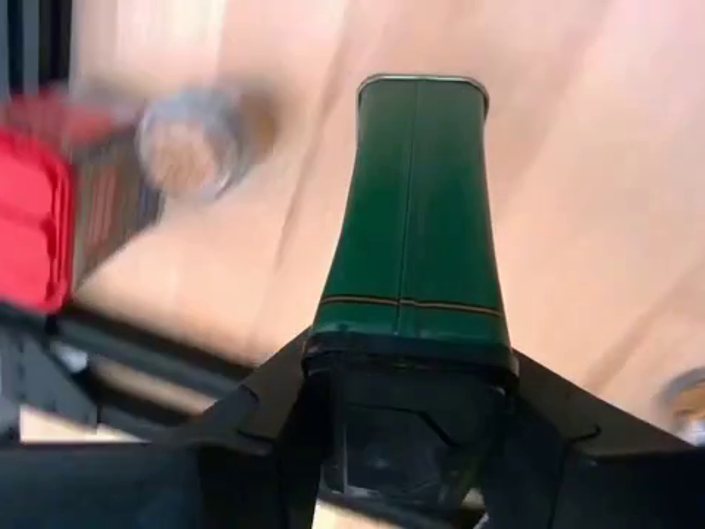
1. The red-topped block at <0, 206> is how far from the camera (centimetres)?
15.0 centimeters.
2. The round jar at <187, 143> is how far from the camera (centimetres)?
15.5 centimeters.
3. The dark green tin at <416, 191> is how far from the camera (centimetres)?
9.1 centimeters.
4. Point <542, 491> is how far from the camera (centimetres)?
6.3 centimeters.
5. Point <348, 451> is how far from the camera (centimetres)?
8.2 centimeters.
